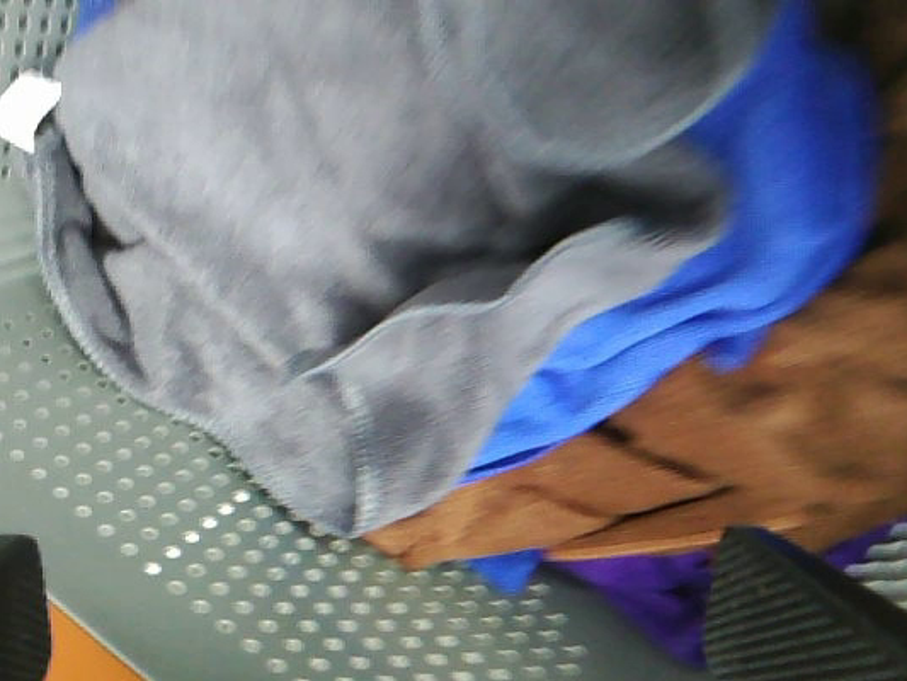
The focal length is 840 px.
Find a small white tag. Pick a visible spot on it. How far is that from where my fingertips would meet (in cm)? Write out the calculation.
Where the fingertips would meet: at (375, 592), depth: about 12.1 cm
Small white tag: at (28, 111), depth: about 30.2 cm
Forward = object depth - fingertip depth = 30.2 - 12.1 = 18.1 cm
Right of the fingertips: about -12.4 cm
Down from the fingertips: about -12.5 cm
Total distance = sqrt(forward^2 + right^2 + down^2) = sqrt(18.1^2 + (-12.4)^2 + (-12.5)^2) = 25.3 cm
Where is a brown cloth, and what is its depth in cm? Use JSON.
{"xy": [720, 443], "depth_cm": 24.8}
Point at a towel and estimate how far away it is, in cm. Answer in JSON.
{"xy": [347, 223], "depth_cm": 26.3}
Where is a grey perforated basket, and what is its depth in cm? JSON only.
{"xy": [177, 564], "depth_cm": 27.6}
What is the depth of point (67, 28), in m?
0.310
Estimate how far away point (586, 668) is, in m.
0.303
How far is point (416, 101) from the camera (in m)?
0.238
